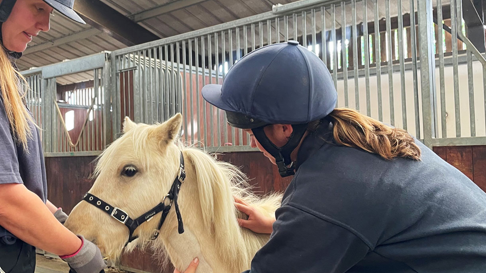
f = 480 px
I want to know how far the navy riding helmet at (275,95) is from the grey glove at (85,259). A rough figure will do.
0.6 m
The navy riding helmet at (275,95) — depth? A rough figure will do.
1.1 m
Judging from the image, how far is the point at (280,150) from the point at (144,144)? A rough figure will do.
0.5 m
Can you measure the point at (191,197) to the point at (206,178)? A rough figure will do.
0.1 m
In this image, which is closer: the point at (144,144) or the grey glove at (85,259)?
the grey glove at (85,259)
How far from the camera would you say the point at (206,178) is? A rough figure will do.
1.6 m
